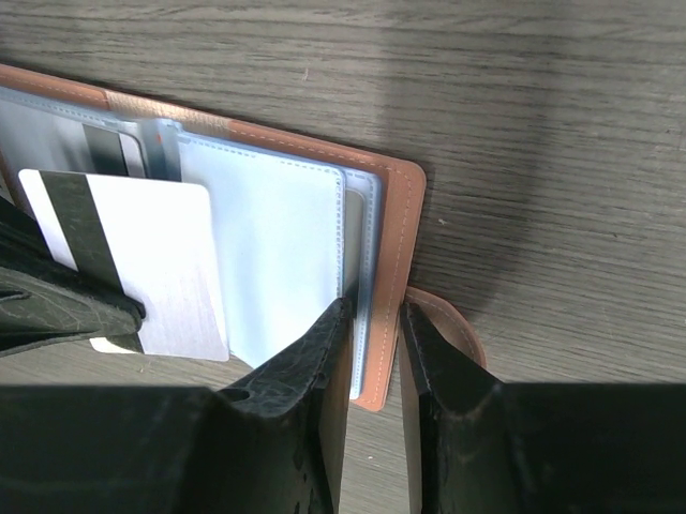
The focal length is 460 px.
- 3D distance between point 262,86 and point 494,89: 6.2 centimeters
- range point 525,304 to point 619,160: 4.9 centimeters
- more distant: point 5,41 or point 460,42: point 5,41
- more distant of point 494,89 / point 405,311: point 405,311
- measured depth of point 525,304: 13.2 centimeters
